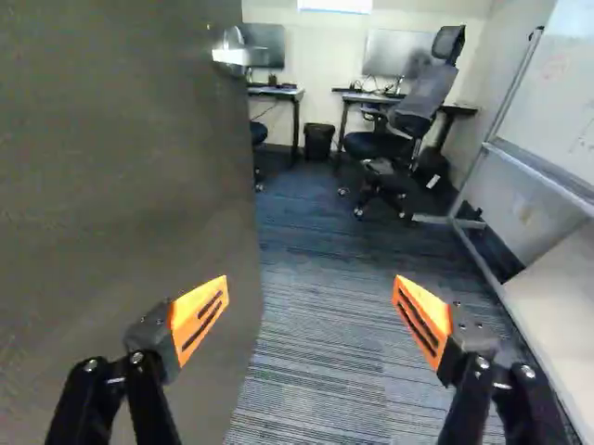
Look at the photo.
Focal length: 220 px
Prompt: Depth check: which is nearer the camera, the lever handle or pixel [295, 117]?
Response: The lever handle

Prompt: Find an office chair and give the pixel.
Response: [372, 147]

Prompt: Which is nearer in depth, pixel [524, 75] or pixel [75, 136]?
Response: Pixel [75, 136]

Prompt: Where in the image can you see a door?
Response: [120, 185]

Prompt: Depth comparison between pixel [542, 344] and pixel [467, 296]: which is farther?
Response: Pixel [467, 296]

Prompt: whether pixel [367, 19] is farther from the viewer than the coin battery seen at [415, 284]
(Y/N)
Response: Can't see any coin battery

